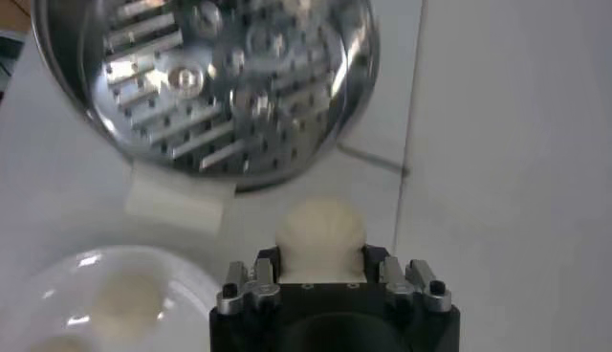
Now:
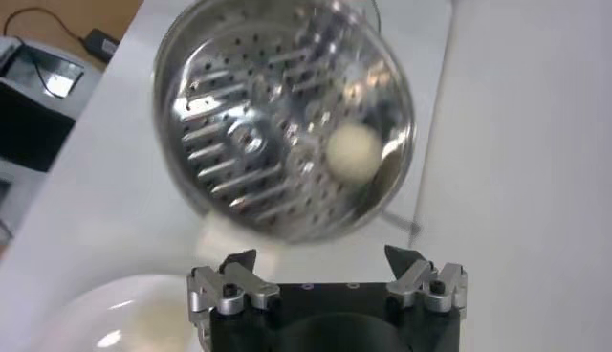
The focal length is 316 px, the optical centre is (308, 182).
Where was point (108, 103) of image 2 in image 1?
[39, 67]
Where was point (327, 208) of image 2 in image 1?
[289, 148]
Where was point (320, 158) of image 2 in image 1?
[276, 92]
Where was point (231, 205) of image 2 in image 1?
[173, 154]
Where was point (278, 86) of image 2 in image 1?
[216, 13]
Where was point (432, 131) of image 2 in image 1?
[415, 65]
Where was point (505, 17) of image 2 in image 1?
out of view
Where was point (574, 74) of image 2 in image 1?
out of view
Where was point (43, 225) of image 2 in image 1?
out of view
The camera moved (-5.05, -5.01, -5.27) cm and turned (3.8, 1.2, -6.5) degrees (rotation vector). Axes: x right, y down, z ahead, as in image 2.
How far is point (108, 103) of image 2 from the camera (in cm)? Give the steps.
In image 1: (39, 67)
Lens distortion: small
Without the rotation = (39, 67) rotated by (-3.8, -1.2, 6.5) degrees = (48, 59)
Shift in x = 48 − 108 = -60 px
Pixels from centre = 48 − 308 = -260 px
Depth = (focal length × move right − pixels from centre × move ahead) / shift = (316 × (-5.05) − (-260) × (-5.27)) / (-60) = (-1595.8 − 1370.2) / (-60) = -2966 / (-60) = 49.4 cm
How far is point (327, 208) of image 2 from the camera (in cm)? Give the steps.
In image 1: (289, 148)
Lens distortion: small
Without the rotation = (289, 148) rotated by (-3.8, -1.2, 6.5) degrees = (285, 167)
Shift in x = 285 − 327 = -42 px
Pixels from centre = 285 − 308 = -23 px
Depth = (focal length × move right − pixels from centre × move ahead) / shift = (316 × (-5.05) − (-23) × (-5.27)) / (-42) = (-1595.8 − 121.21) / (-42) = -1717.01 / (-42) = 40.9 cm
